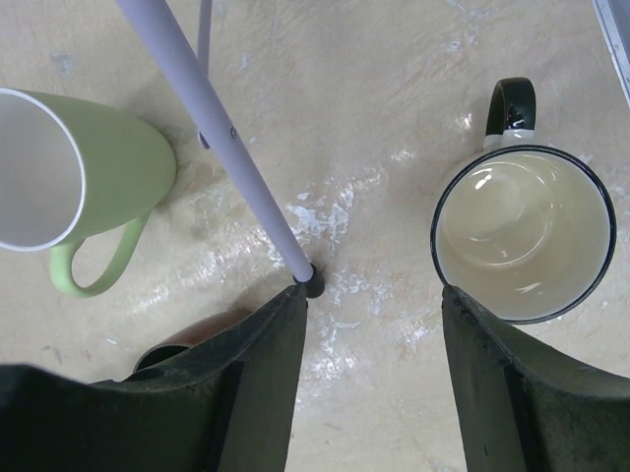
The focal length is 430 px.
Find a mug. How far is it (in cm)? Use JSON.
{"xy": [63, 164], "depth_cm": 28.0}
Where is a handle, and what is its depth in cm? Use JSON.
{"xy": [63, 253], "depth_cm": 23.6}
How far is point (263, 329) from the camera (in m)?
0.099
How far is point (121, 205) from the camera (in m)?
0.248
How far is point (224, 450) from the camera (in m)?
0.071
